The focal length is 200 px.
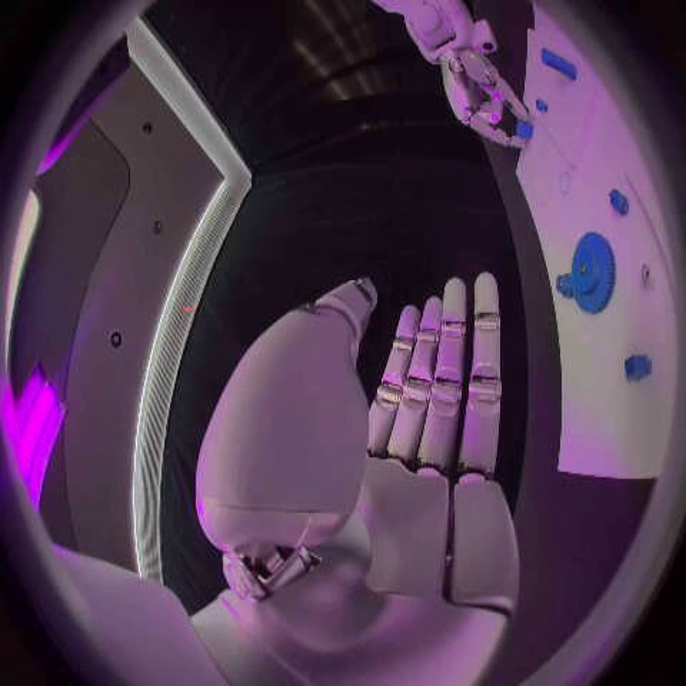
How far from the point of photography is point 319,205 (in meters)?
0.92

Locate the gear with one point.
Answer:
(589, 273)

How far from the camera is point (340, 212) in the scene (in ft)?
2.78

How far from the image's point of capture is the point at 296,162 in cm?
116.5

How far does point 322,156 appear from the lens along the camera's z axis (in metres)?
1.06

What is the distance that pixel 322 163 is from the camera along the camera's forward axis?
3.486 feet

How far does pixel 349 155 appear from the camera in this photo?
0.98m

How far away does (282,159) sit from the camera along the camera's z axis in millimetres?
1244
